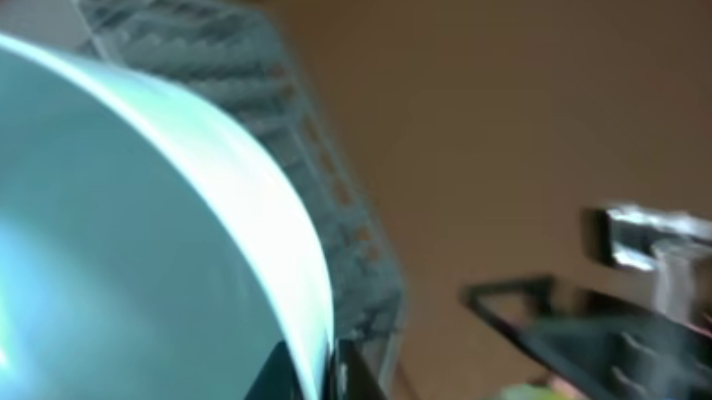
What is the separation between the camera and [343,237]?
3.073ft

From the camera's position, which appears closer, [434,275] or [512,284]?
[512,284]

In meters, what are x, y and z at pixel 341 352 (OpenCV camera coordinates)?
(-0.002, 0.022, 0.087)

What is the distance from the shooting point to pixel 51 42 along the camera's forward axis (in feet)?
1.383

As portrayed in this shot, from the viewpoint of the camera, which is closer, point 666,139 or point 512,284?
point 512,284

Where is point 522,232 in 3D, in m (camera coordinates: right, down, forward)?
(0.267, 0.051, 0.958)

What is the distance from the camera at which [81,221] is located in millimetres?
145

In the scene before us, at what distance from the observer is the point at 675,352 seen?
0.356 metres

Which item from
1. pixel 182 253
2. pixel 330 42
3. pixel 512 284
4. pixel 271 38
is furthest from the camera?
pixel 330 42

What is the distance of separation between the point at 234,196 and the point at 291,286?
0.016 metres

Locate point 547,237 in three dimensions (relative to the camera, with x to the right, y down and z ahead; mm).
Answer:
(305, 59, 953)

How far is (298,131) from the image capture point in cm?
90.1

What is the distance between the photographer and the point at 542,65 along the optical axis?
0.911m

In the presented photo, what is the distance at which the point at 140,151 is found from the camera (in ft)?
0.444

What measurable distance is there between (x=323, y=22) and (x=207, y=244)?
2.866 ft

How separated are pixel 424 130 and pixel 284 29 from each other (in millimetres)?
292

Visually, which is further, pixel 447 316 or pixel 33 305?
pixel 447 316

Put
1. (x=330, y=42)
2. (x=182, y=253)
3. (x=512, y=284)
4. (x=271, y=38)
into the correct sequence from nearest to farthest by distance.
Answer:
(x=182, y=253)
(x=512, y=284)
(x=271, y=38)
(x=330, y=42)

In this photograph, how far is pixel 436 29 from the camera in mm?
929

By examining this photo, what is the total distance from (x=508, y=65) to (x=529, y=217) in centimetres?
24.5

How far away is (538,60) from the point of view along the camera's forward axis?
91.1 centimetres

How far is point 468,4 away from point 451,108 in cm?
16.6

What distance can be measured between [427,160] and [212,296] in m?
0.843
